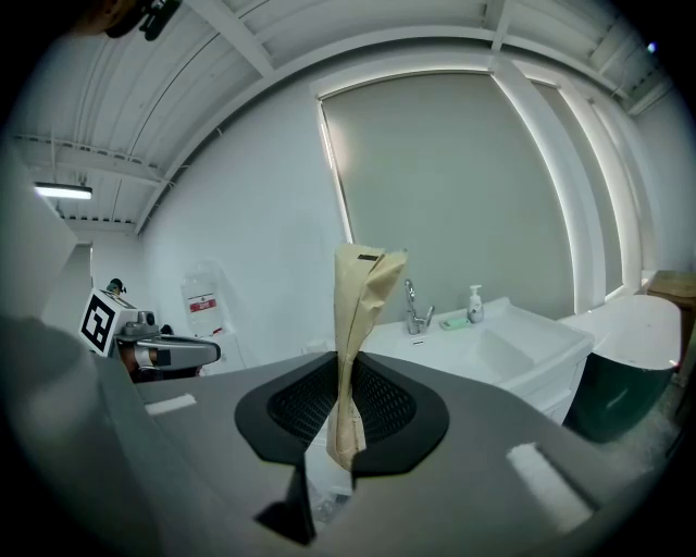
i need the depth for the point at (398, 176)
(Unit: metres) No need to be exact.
0.86 metres

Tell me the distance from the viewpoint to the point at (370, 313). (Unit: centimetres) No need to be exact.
10 centimetres

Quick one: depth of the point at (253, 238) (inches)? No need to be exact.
38 inches

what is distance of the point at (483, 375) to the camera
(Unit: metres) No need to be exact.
0.38 metres

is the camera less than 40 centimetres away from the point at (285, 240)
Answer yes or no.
no

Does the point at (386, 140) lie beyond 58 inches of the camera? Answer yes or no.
no

